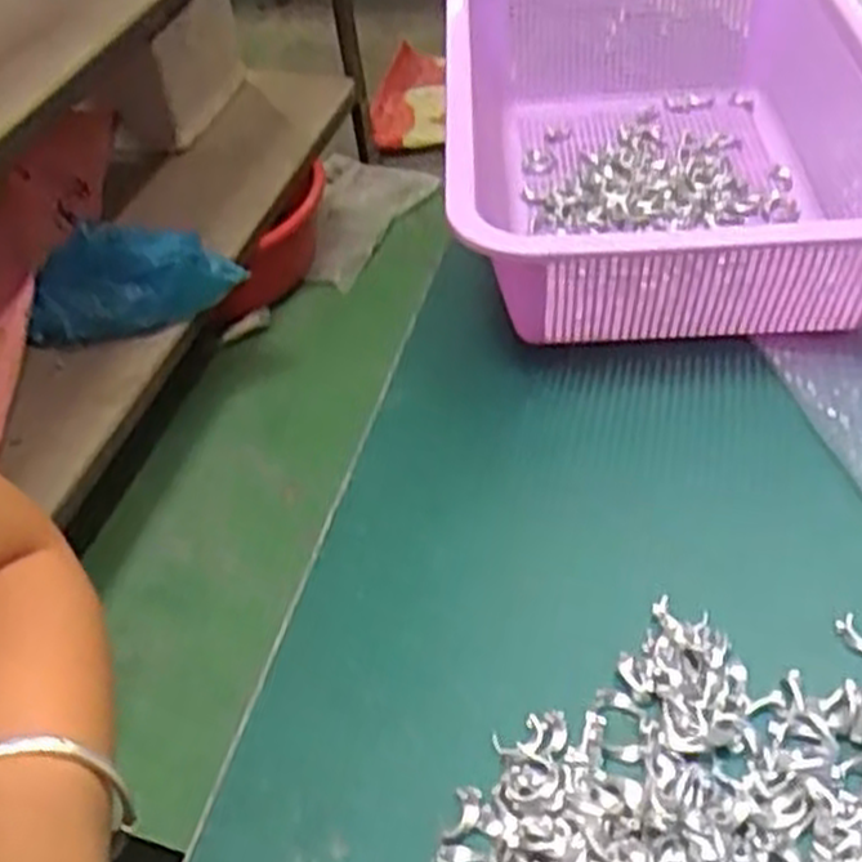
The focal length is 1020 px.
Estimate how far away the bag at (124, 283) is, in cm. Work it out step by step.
Endpoints: (34, 289), (247, 275)
Physical size ≈ 27.6 cm
Apparent size = √((247 - 34)² + (289 - 275)²) = 213 px
Depth = focal length · physical size / apparent size = 1020 · 27.6 / 213 = 132.2 cm
